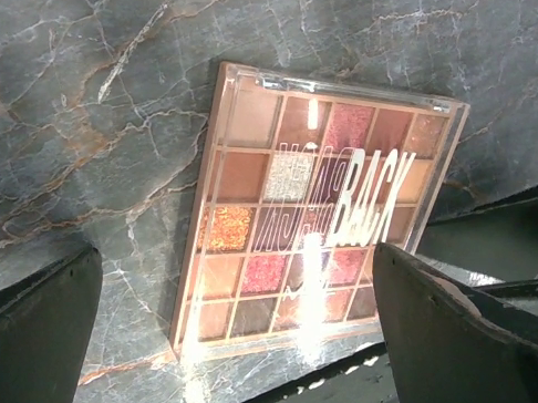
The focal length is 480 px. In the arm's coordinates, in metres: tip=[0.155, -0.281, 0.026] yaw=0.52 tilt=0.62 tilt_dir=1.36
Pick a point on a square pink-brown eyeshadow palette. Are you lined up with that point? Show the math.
Square pink-brown eyeshadow palette: pixel (317, 223)
Going straight down, the gripper lands at: (209, 230)
Gap right in the image ≈ 0.045 m
Gap up in the image ≈ -0.007 m
Image right, in the arm's axes = (cos(yaw), sin(yaw)) = (cos(0.52), sin(0.52)) = (0.868, 0.497)
Image up, in the arm's axes = (-sin(yaw), cos(yaw)) = (-0.497, 0.868)
Move = gap right × image right + gap up × image up = 0.045 × (0.868, 0.497) + (-0.007) × (-0.497, 0.868) = (0.043, 0.016) m
Target = tip + move = (0.155, -0.281) + (0.043, 0.016) = (0.198, -0.265) m
Length of the move = √(0.043² + 0.016²) = 0.046 m
Lined up (within 0.02 m)? 0.046 ≥ 0.02, so no
